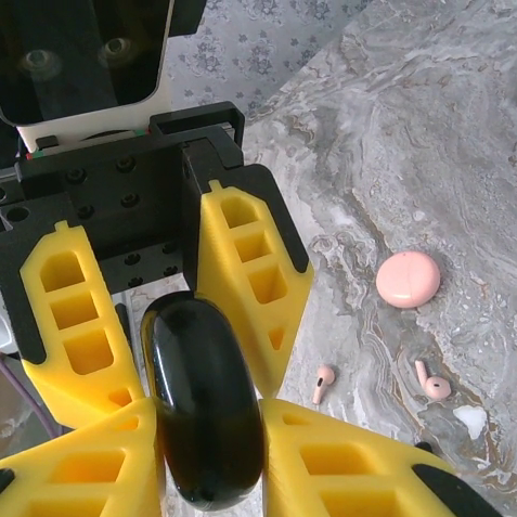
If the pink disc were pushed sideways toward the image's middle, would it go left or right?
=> Left.
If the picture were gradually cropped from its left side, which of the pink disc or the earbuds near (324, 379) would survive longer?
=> The pink disc.
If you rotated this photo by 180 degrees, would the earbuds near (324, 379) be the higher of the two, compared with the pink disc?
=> Yes.
